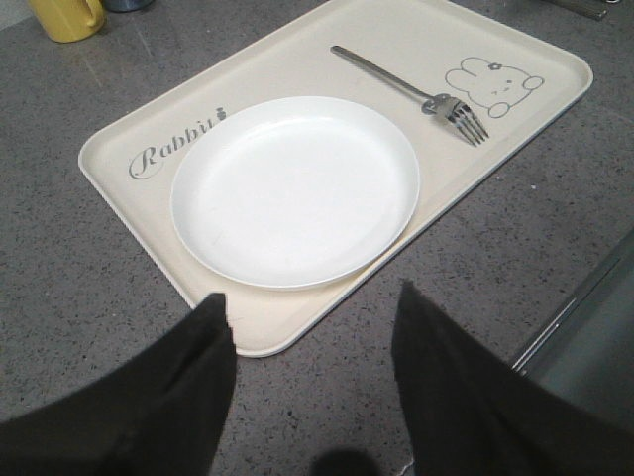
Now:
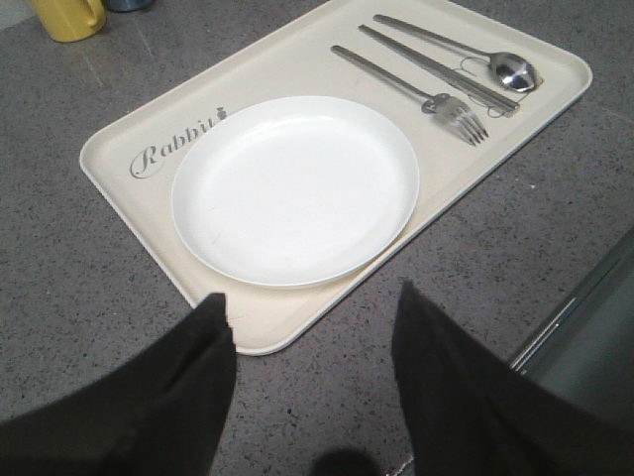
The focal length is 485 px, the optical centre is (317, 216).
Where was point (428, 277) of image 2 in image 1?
[429, 278]
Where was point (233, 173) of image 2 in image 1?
[232, 173]
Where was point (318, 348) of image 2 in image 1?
[319, 350]
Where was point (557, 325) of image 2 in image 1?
[557, 326]
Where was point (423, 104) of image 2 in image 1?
[423, 104]
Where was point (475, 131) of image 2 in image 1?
[475, 131]
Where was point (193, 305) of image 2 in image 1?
[193, 306]
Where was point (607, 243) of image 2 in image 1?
[608, 244]
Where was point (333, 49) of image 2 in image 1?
[332, 49]
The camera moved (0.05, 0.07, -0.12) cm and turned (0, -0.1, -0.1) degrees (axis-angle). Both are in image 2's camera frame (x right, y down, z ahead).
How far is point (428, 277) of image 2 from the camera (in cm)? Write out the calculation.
Same point in image 1: (429, 278)
Lens distortion: small
With the camera's turn undone = (429, 278) rotated by (0, 0.1, 0.1) degrees = (430, 278)
Shift in x = 430 - 428 = 2 px, too small to triangulate
Depth by eye ≈ 32.0 cm
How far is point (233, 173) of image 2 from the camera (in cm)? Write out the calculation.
Same point in image 1: (232, 173)
Lens distortion: small
With the camera's turn undone = (232, 173) rotated by (0, 0.1, 0.1) degrees = (233, 173)
Shift in x = 233 - 233 = 0 px, too small to triangulate
Depth by eye ≈ 39.2 cm
